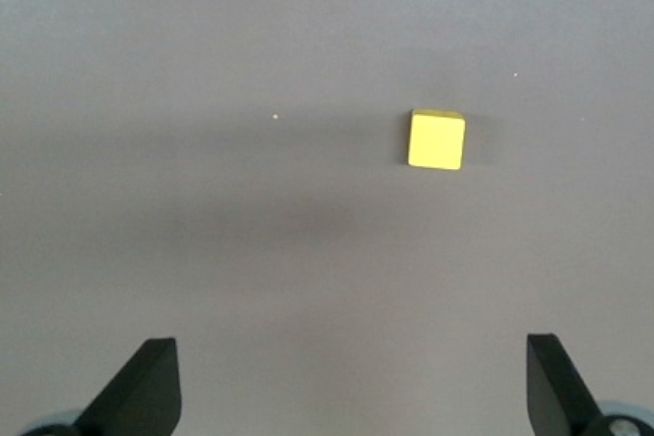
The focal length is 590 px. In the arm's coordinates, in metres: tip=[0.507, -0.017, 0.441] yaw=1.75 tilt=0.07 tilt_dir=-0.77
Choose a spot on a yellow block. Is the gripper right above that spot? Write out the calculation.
Yellow block: at (438, 130)
Where the gripper would land: (401, 122)
Offset right in the image ≈ 0.036 m
Offset up in the image ≈ -0.001 m
Image right, in the arm's axes = (cos(yaw), sin(yaw)) = (cos(1.75), sin(1.75)) = (-0.178, 0.984)
Image up, in the arm's axes = (-sin(yaw), cos(yaw)) = (-0.984, -0.178)
Move = offset right · image right + offset up · image up = 0.036 · (-0.178, 0.984) + (-0.001) · (-0.984, -0.178) = (-0.005, 0.036) m
Target = tip + move = (0.507, -0.017) + (-0.005, 0.036) = (0.502, 0.019) m
Length of the move = √((-0.005)² + 0.036²) = 0.036 m
Lined up (within 0.02 m)? 0.036 ≥ 0.02, so no
